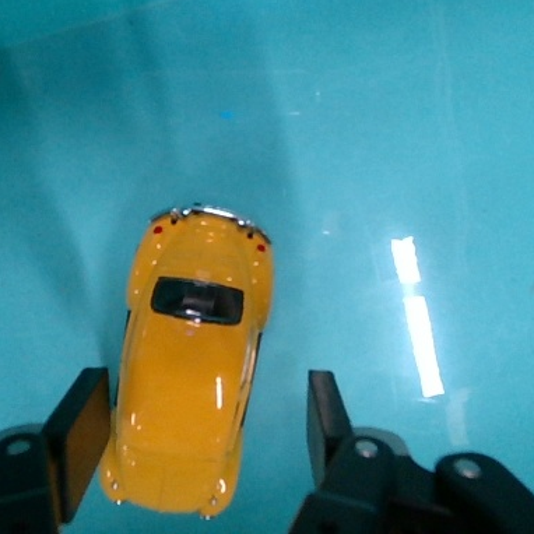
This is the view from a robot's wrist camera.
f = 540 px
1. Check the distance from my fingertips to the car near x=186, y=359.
About 2.2cm from the car near x=186, y=359.
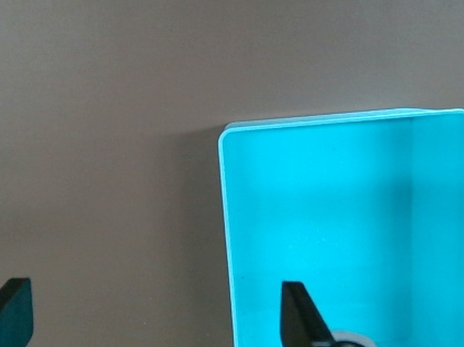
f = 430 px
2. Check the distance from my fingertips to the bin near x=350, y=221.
About 40.9cm from the bin near x=350, y=221.
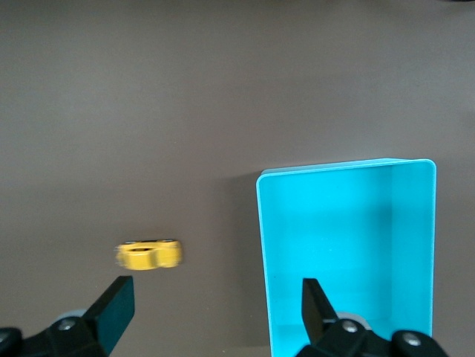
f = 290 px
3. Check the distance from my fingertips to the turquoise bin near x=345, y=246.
About 39.7cm from the turquoise bin near x=345, y=246.
